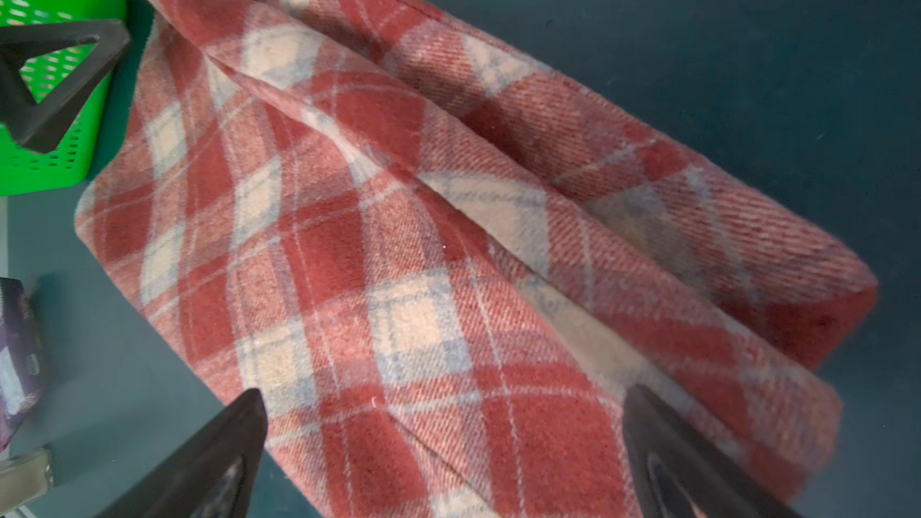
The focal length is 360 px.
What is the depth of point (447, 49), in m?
0.156
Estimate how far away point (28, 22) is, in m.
0.267
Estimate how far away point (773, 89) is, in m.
0.122
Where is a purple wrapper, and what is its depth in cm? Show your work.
Location: (11, 364)
Opposite edges: (4, 278), (14, 435)
Size in the image = sqrt((14 - 4)**2 + (435 - 278)**2) = 157 px
Actual size ~ 17.3 cm
Depth = focal length * actual size / size in the image = 360 * 17.3 / 157 = 39.7 cm
